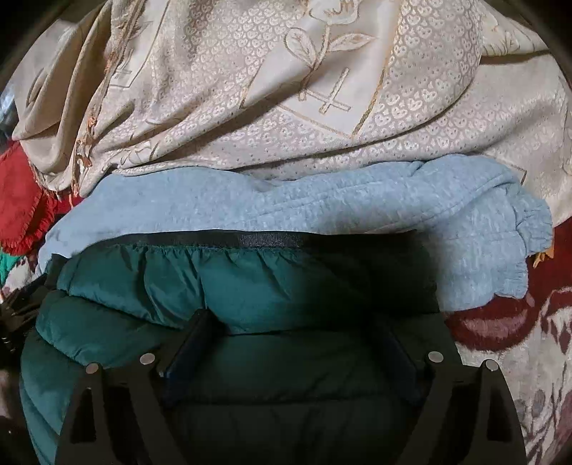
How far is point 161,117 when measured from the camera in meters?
0.175

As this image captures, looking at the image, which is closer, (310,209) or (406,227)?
(406,227)

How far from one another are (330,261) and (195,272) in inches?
2.87

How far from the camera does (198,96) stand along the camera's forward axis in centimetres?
16.7

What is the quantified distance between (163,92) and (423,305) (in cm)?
30.6

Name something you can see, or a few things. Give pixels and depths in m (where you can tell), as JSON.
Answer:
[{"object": "beige cloth", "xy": [286, 89], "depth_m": 0.149}, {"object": "blue fleece", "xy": [358, 204], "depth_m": 0.146}, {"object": "floral cover", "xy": [518, 340]}]

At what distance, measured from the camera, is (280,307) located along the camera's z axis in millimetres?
103

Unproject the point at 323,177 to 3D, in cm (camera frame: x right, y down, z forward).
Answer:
(2.8, -6.0, 16.8)

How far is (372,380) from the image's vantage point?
76 mm

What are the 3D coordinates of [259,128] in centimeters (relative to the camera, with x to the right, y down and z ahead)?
(-2.6, -11.2, 17.5)

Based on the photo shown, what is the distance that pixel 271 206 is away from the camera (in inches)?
6.35

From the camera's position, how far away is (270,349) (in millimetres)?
97

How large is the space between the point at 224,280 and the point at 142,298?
6.4cm

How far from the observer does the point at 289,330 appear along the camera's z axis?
10.6cm

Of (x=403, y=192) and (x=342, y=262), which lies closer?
(x=342, y=262)

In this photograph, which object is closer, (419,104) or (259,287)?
(259,287)

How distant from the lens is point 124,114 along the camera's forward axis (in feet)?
0.573

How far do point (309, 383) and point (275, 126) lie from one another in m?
0.189
